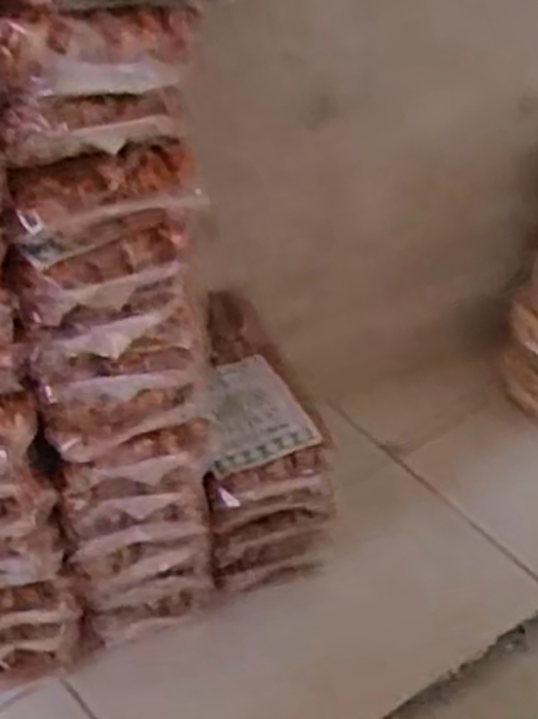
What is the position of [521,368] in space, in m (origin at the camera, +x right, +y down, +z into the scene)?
(0.247, 0.011, 1.064)

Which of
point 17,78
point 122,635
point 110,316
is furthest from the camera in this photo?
point 122,635

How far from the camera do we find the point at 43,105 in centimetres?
52.8

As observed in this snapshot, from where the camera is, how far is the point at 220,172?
0.85 meters

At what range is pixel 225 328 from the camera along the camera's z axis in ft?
3.07

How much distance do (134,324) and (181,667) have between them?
34.9cm

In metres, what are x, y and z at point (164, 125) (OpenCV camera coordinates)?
(-0.056, -0.122, 0.575)

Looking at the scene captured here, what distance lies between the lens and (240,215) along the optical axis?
0.89 m

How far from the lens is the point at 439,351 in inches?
44.22

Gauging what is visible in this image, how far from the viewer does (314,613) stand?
89.0 cm

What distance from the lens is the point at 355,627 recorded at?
876 mm

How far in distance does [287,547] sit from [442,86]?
0.40 metres

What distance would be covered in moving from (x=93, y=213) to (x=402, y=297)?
0.55 metres

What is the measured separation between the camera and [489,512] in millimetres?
1077

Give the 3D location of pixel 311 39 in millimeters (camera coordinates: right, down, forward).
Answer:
(30, -234, 819)

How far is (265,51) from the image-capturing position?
80.7 centimetres

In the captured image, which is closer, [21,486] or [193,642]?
[21,486]

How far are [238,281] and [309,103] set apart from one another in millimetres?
166

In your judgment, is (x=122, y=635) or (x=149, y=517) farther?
(x=122, y=635)

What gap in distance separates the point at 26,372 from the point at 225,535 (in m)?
0.28

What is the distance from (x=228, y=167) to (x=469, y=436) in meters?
0.41

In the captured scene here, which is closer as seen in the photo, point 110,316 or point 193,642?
point 110,316

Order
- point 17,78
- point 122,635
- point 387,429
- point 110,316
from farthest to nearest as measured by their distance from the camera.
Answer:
point 387,429
point 122,635
point 110,316
point 17,78
